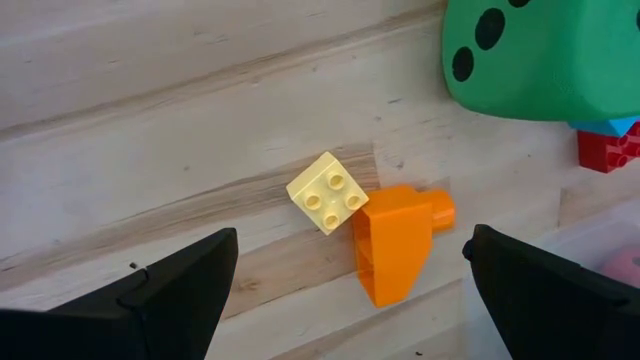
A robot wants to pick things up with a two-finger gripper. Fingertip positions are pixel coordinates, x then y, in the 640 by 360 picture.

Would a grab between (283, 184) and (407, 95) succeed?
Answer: No

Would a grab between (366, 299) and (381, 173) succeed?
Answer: Yes

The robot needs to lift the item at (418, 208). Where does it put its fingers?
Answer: [[342, 252], [442, 176]]

